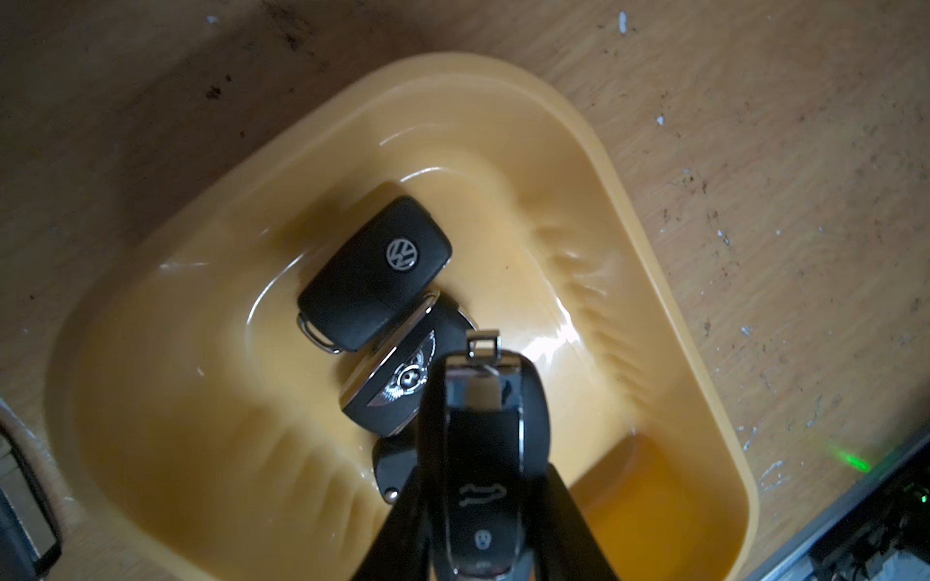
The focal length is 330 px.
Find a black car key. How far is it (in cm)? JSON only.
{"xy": [366, 289], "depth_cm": 13.0}
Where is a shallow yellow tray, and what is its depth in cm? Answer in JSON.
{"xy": [476, 144], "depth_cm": 12.8}
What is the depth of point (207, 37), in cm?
11.7
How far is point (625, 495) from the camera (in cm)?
21.0
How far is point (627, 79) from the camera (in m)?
0.157
